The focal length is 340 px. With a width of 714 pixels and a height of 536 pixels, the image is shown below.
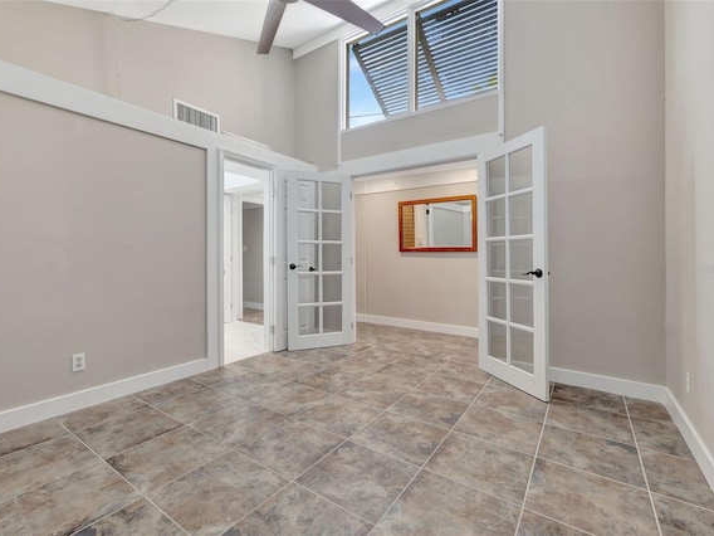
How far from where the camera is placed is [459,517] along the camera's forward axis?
1.38 metres

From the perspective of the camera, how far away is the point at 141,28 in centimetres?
311

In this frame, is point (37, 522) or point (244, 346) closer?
point (37, 522)

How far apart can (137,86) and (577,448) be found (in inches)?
172

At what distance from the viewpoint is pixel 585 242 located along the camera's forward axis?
2.81m

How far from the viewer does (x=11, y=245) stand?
200 centimetres

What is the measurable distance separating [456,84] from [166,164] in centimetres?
289

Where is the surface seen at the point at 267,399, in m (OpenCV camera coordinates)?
(-0.66, 0.96, 2.49)

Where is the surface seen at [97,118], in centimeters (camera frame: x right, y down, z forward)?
(-184, -106, 236)

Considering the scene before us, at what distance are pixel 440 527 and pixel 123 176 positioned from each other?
293 cm

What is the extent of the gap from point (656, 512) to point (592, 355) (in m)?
1.57

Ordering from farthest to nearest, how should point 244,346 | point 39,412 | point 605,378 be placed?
point 244,346
point 605,378
point 39,412

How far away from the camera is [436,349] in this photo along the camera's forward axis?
12.9 ft

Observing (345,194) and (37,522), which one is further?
(345,194)

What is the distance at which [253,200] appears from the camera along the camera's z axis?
5.97 meters

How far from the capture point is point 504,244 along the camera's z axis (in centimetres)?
294

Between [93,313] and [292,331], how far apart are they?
188 cm

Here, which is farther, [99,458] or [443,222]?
[443,222]

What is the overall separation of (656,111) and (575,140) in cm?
50

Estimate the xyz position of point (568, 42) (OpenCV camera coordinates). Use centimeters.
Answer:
(171, -183, 284)

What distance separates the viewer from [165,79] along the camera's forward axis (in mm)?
3308

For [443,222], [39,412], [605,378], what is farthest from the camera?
[443,222]

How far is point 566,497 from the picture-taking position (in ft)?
4.95
